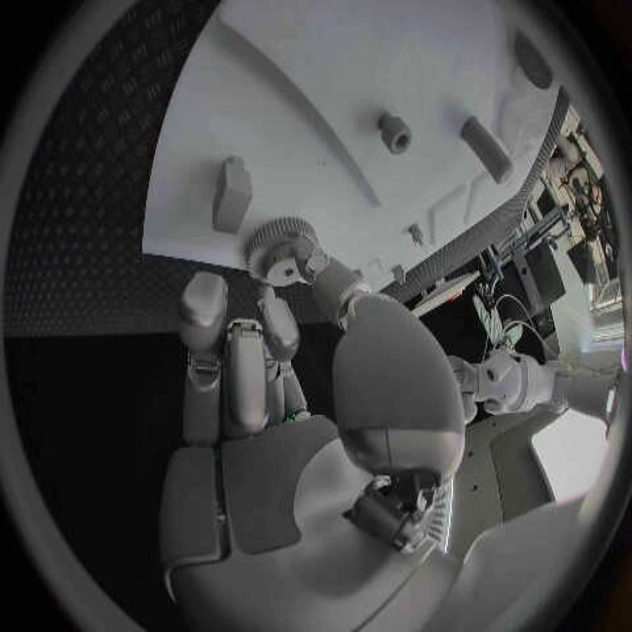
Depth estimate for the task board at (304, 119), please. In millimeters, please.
~64 mm
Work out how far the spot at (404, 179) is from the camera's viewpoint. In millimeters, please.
~103 mm
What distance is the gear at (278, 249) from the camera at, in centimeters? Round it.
~12 cm
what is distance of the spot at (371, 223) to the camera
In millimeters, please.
~155 mm
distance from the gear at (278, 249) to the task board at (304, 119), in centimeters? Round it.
~7 cm
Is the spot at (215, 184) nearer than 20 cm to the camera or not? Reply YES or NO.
YES
